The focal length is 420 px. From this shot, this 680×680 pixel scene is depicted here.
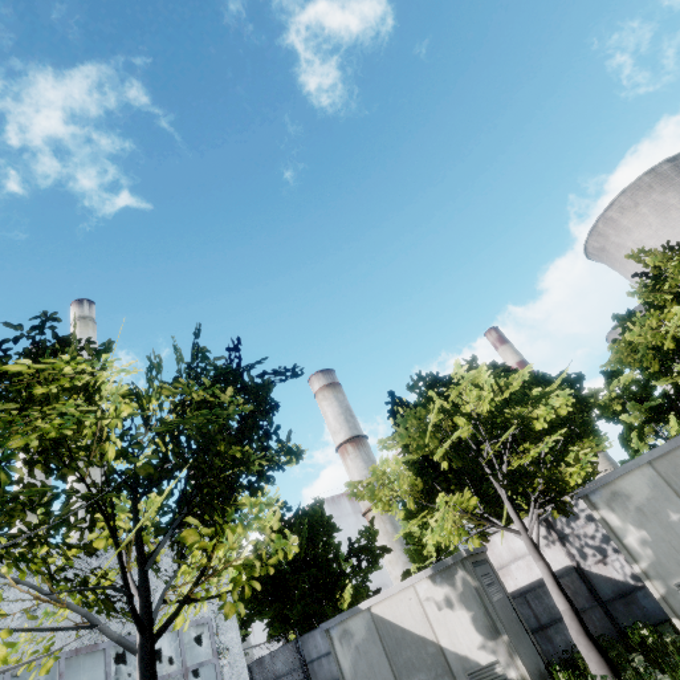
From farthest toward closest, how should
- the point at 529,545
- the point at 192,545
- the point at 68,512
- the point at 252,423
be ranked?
the point at 529,545 > the point at 252,423 > the point at 192,545 > the point at 68,512

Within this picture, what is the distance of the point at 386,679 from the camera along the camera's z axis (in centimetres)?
1316

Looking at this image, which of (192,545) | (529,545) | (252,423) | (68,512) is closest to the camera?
(68,512)

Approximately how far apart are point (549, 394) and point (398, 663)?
8.92 m

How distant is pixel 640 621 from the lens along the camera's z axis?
12.7 m

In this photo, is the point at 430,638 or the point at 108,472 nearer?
the point at 108,472

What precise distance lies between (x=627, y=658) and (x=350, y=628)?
729 cm

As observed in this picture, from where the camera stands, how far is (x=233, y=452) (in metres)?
10.3

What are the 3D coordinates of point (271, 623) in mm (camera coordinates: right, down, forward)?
(-3489, 13691, 21518)

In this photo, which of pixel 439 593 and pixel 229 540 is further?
pixel 439 593

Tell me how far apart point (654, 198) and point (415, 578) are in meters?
85.1

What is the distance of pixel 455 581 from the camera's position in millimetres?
12930

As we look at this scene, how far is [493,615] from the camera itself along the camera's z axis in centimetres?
1223

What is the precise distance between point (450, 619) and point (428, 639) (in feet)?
2.85

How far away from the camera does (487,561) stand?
1428 centimetres

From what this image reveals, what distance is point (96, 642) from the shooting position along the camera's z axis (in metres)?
12.4

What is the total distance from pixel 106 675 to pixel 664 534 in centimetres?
1503

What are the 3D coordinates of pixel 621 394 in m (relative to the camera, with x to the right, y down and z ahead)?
(14.24, 2.65, 23.08)

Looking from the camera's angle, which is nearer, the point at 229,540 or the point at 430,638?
the point at 229,540

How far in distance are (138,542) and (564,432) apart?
35.8 ft

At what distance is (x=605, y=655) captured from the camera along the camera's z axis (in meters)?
10.3

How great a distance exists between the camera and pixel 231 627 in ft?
53.3

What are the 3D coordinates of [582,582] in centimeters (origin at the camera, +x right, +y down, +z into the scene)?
(753, 755, 1455)
